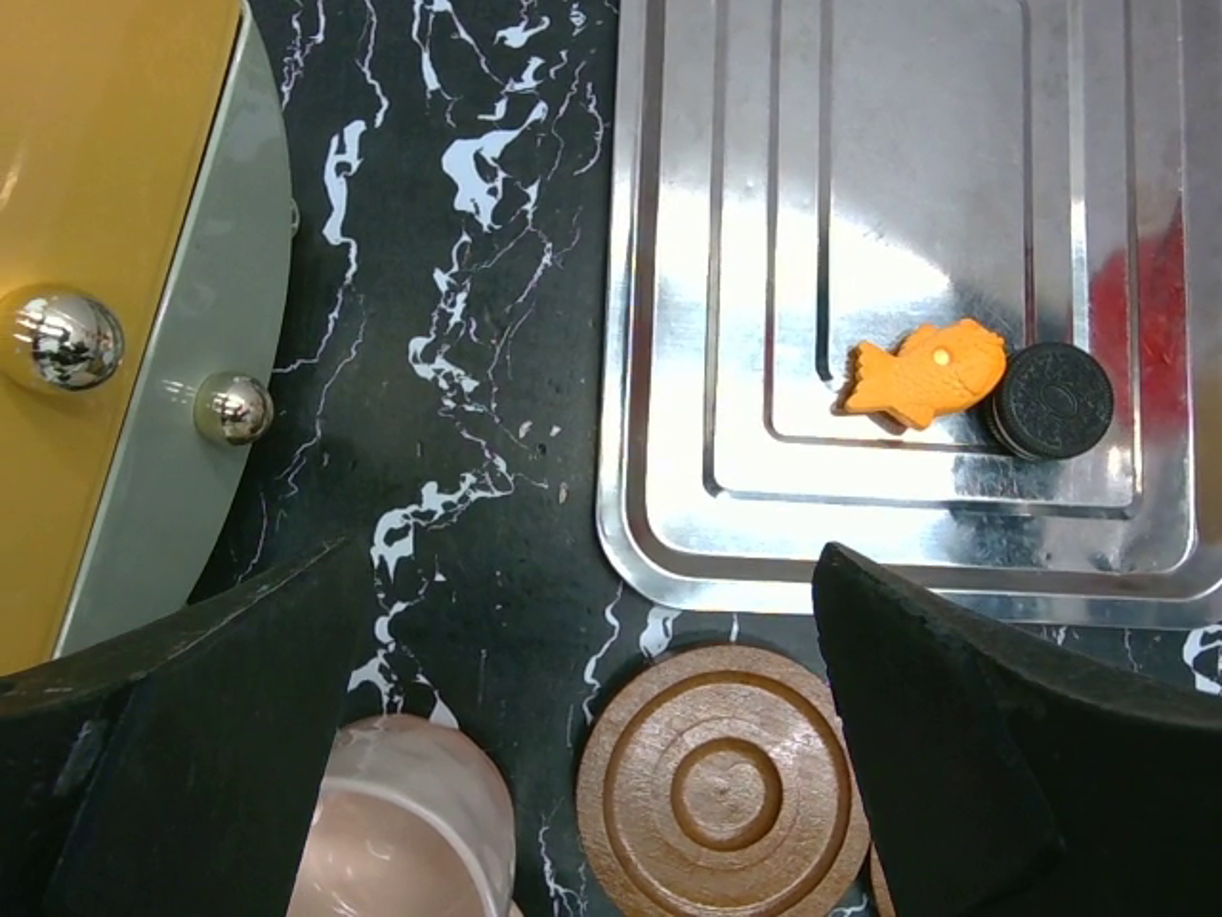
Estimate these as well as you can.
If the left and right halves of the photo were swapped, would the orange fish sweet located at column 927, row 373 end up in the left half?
yes
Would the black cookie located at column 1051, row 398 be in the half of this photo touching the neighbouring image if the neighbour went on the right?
yes
